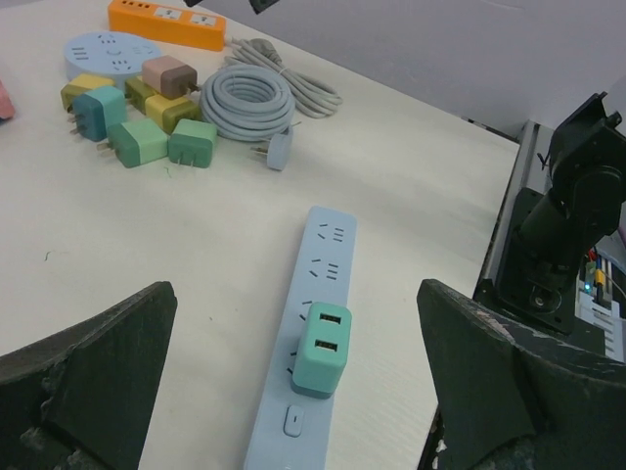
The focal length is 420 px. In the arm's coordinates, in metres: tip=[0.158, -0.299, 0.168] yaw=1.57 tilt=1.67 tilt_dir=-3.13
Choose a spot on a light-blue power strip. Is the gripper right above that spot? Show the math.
Light-blue power strip: pixel (293, 449)
Going straight down, the gripper lands at: (258, 430)
Gap right in the image ≈ 0.020 m
Gap up in the image ≈ -0.009 m
Image right, in the arm's axes = (cos(yaw), sin(yaw)) = (cos(1.57), sin(1.57)) = (0.001, 1.000)
Image up, in the arm's axes = (-sin(yaw), cos(yaw)) = (-1.000, 0.001)
Move = gap right × image right + gap up × image up = 0.020 × (0.001, 1.000) + (-0.009) × (-1.000, 0.001) = (0.009, 0.020) m
New position = tip + move = (0.158, -0.299) + (0.009, 0.020) = (0.167, -0.279) m
Distance to move = √(0.009² + 0.020²) = 0.022 m
Lined up (within 0.02 m)? 0.022 ≥ 0.02, so no
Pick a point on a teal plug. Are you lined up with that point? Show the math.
Teal plug: pixel (325, 337)
Going straight down, the gripper lands at: (258, 430)
Gap right in the image ≈ 0.030 m
Gap up in the image ≈ 0.035 m
Image right, in the arm's axes = (cos(yaw), sin(yaw)) = (cos(1.57), sin(1.57)) = (0.001, 1.000)
Image up, in the arm's axes = (-sin(yaw), cos(yaw)) = (-1.000, 0.001)
Move = gap right × image right + gap up × image up = 0.030 × (0.001, 1.000) + 0.035 × (-1.000, 0.001) = (-0.035, 0.030) m
New position = tip + move = (0.158, -0.299) + (-0.035, 0.030) = (0.123, -0.269) m
Distance to move = √((-0.035)² + 0.030²) = 0.046 m
Lined up (within 0.02 m)? 0.046 ≥ 0.02, so no
